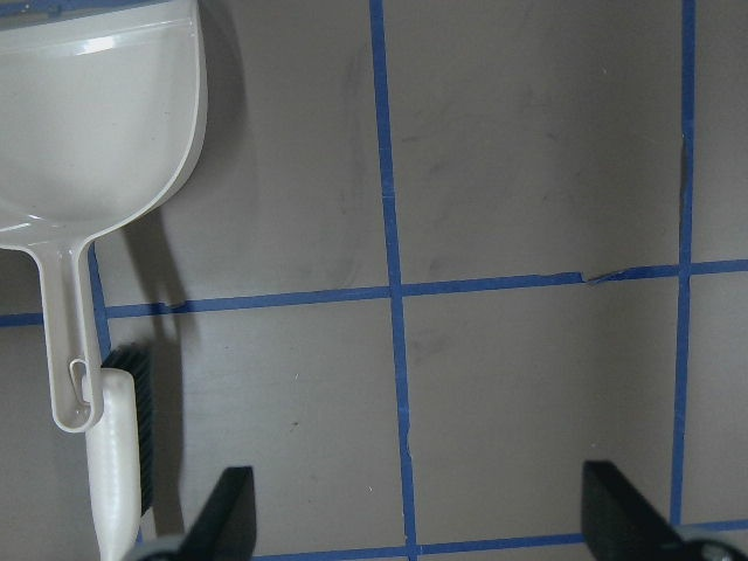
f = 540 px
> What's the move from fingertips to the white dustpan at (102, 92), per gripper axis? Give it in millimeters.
left by 224 / up by 175 / forward by 271
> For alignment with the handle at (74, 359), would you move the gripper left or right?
left
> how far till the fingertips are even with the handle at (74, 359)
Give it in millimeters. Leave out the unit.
201
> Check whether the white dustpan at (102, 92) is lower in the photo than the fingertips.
no
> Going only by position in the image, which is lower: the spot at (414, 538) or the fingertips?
the spot at (414, 538)
